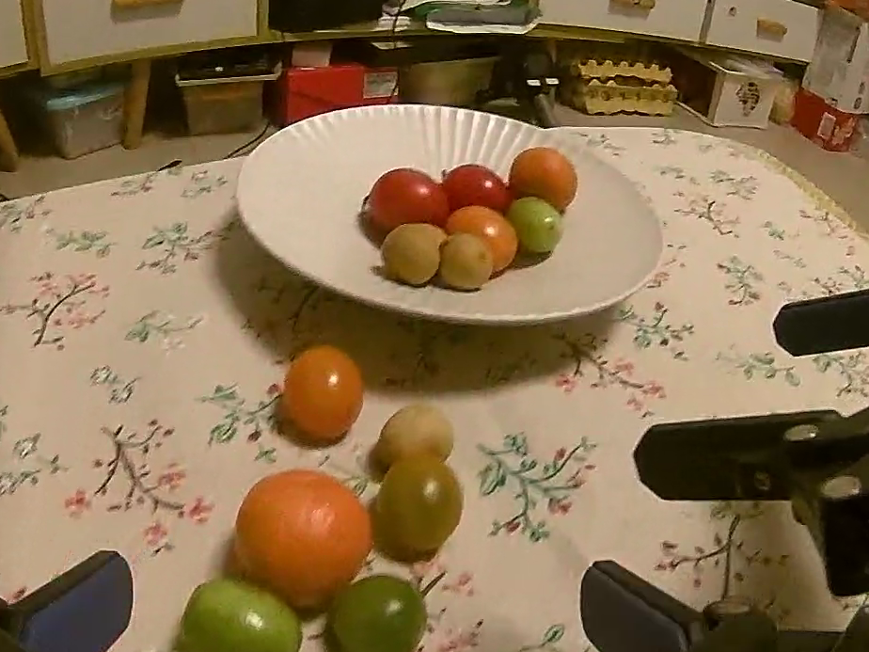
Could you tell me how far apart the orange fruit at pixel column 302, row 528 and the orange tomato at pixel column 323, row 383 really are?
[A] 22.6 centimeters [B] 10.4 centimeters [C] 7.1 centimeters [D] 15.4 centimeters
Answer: C
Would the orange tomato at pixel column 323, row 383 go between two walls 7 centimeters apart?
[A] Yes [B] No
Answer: A
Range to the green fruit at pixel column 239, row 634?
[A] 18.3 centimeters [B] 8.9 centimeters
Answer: A
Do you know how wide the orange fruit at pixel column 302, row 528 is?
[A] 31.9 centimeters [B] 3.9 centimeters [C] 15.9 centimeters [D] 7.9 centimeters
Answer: B
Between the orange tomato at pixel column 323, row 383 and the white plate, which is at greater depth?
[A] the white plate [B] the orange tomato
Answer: A
